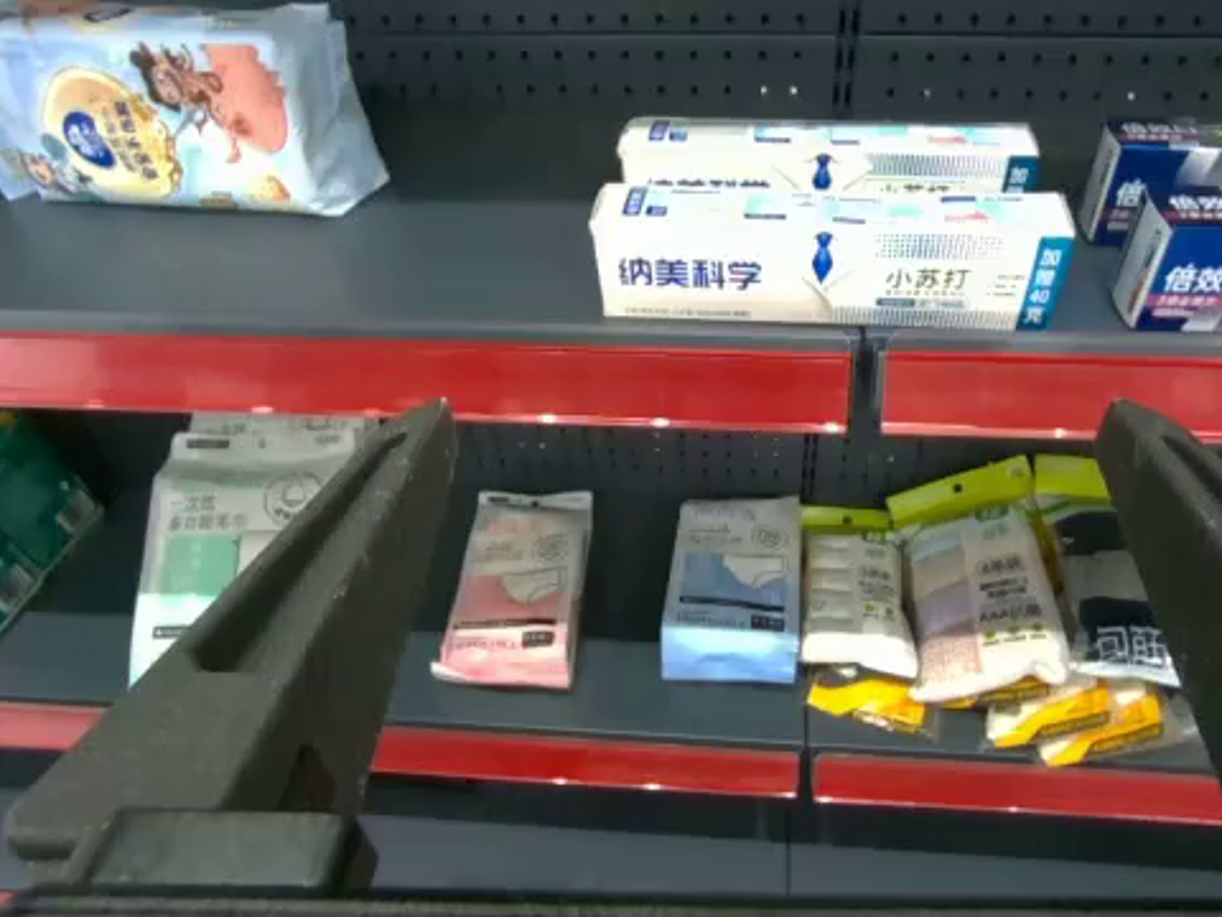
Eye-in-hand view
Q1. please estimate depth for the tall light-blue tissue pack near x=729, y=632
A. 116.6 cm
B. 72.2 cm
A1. B

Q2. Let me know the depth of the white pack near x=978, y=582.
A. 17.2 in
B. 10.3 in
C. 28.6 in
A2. C

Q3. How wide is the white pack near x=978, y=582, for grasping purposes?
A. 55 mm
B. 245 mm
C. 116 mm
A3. C

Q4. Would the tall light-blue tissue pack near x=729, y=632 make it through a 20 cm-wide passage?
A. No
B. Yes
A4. B

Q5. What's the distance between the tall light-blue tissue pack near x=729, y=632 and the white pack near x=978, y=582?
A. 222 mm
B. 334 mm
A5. A

